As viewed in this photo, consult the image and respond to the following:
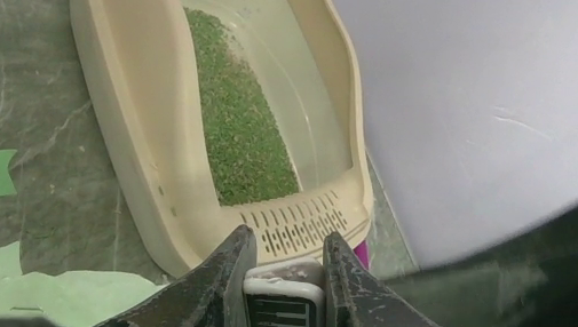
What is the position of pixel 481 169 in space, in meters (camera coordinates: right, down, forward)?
(0.282, 0.009, 0.710)

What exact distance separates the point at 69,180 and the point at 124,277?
22.7 cm

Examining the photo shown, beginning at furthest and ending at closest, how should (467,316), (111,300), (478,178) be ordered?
(478,178)
(111,300)
(467,316)

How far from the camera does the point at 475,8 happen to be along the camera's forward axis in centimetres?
68.2

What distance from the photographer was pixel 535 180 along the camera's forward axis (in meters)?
0.664

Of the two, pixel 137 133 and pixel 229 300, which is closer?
pixel 229 300

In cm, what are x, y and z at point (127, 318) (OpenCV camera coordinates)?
(-2.7, 2.6, 8.3)

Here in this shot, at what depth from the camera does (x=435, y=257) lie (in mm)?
779

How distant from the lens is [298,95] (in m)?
0.623

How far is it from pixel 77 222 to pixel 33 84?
0.413 feet

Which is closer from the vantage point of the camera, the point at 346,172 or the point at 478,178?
the point at 346,172

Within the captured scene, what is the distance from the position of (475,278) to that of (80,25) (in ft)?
1.270

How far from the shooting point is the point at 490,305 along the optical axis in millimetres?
172

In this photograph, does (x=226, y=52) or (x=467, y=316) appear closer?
(x=467, y=316)

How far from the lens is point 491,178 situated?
0.703 meters

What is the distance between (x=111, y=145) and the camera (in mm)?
425

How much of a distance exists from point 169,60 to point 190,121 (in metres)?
0.048

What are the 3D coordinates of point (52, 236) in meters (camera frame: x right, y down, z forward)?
(-0.185, 0.057, 0.392)

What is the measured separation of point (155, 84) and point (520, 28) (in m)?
0.504

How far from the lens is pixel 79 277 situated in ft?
0.707

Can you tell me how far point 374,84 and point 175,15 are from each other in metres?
0.486

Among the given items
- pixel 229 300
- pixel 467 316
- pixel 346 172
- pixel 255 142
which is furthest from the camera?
pixel 255 142

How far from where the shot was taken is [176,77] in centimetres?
37.0
